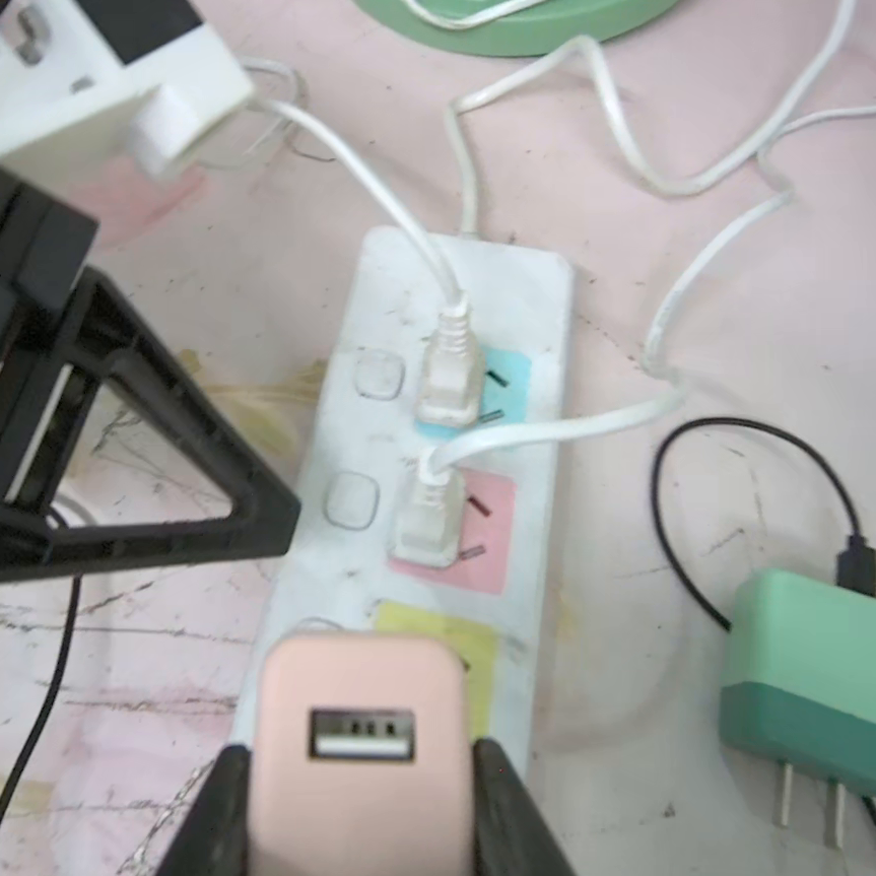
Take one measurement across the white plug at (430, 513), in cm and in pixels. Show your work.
Actual span ≈ 2.6 cm
Opposite edges: (421, 565), (437, 474)
Span in the image = √((437 - 421)² + (565 - 474)²) = 92 px
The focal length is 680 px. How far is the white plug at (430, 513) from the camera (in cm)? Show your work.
Depth = focal length × actual span / span in the image = 680 × 2.6 / 92 = 19.2 cm
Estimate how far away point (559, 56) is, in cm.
28.7
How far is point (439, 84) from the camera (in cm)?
32.8
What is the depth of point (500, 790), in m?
0.082
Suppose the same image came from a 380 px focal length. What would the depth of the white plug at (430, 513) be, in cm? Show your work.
Depth = focal length × actual span / span in the image = 380 × 2.6 / 92 = 10.7 cm
